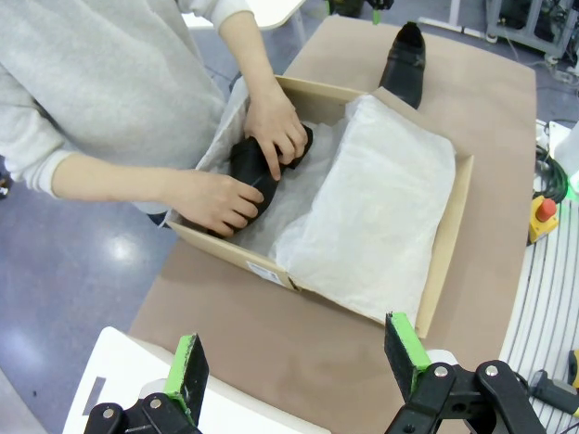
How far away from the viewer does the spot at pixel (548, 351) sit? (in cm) about 50.1 cm
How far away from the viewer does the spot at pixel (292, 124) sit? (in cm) about 54.6 cm
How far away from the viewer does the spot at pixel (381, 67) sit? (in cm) about 72.5 cm
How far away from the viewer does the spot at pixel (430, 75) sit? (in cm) about 69.1 cm
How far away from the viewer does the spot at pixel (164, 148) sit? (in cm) about 63.2 cm
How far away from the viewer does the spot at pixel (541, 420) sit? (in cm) about 43.0 cm
